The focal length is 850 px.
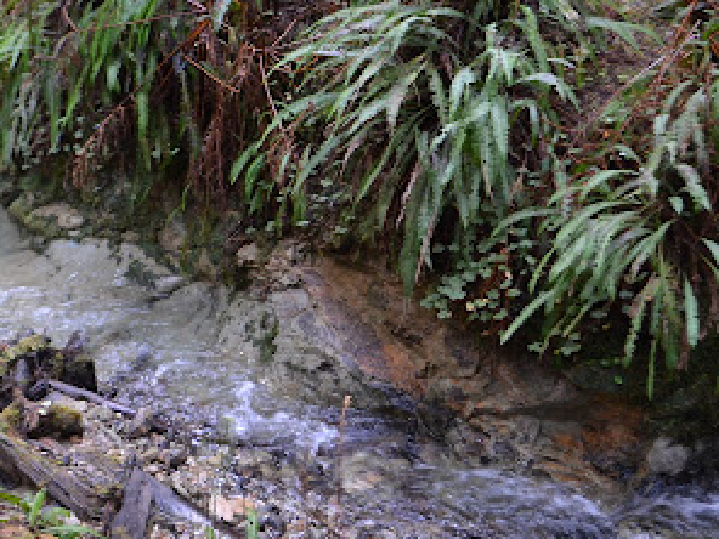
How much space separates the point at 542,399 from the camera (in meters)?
3.75

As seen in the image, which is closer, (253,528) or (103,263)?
(253,528)

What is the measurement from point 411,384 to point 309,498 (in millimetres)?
744

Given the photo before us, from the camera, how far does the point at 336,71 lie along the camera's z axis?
3.98 meters

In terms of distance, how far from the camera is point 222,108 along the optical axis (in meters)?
4.26

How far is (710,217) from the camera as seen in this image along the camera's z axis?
10.8 feet

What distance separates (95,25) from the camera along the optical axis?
4.45m

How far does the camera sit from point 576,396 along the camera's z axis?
12.2 ft

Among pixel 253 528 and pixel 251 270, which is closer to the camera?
pixel 253 528

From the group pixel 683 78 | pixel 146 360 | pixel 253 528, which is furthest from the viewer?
pixel 146 360

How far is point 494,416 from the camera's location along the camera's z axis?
380cm

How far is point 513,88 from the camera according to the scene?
12.4 ft

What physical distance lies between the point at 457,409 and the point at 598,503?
67 centimetres

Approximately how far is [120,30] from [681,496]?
353 centimetres

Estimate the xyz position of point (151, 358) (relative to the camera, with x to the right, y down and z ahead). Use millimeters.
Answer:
(-1075, 453, 4320)

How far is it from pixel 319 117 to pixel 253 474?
167 centimetres

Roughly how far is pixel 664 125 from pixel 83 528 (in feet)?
8.39

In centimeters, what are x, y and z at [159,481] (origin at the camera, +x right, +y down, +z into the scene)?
(-80, 83, 335)

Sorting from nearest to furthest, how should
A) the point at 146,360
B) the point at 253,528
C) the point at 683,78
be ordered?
the point at 253,528, the point at 683,78, the point at 146,360

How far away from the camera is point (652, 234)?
10.6 feet

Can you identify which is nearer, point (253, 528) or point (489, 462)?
point (253, 528)

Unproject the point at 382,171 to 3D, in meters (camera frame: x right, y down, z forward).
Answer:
(0.09, -0.45, 3.81)

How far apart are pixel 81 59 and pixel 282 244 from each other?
1.66m
